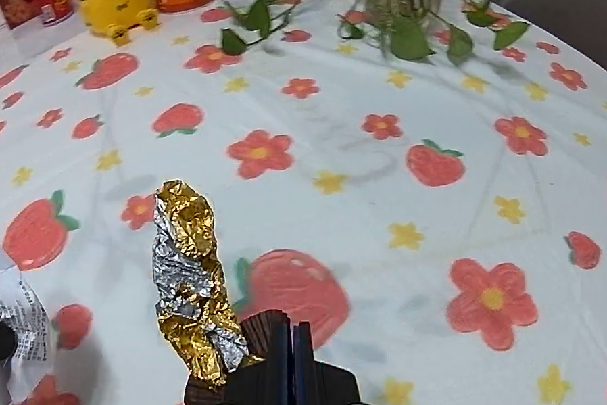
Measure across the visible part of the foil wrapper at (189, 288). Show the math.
Actual size ~ 2.2 cm
Endpoints: (158, 298), (224, 278)
Apparent size = sqrt((224 - 158)**2 + (298 - 278)**2) = 69 px
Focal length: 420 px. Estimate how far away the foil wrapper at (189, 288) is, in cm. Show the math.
Distance from the camera = focal length * actual size / apparent size = 420 * 2.2 / 69 = 13.4 cm
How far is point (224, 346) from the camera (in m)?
0.12
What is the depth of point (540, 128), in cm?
34.2
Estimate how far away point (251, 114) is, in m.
0.37
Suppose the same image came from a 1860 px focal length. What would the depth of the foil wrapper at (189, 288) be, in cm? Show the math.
Distance from the camera = focal length * actual size / apparent size = 1860 * 2.2 / 69 = 59.3 cm
